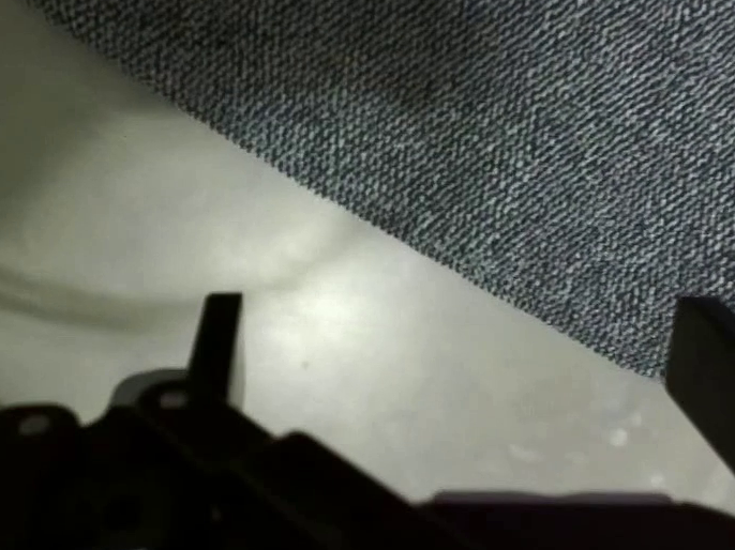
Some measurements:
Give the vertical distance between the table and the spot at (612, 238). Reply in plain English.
Relative to the table, the height of the spot at (612, 238) is 1.8 centimetres.

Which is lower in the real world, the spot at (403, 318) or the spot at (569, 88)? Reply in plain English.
Of the spot at (403, 318) and the spot at (569, 88), the spot at (403, 318) is lower.

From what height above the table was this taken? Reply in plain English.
The camera is 28.9 centimetres above the table.

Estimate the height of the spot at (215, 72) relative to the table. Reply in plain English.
Relative to the table, the height of the spot at (215, 72) is 1.5 centimetres.

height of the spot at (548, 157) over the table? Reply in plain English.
Relative to the table, the height of the spot at (548, 157) is 2.3 centimetres.

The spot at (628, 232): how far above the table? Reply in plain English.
The spot at (628, 232) is 1.9 centimetres above the table.

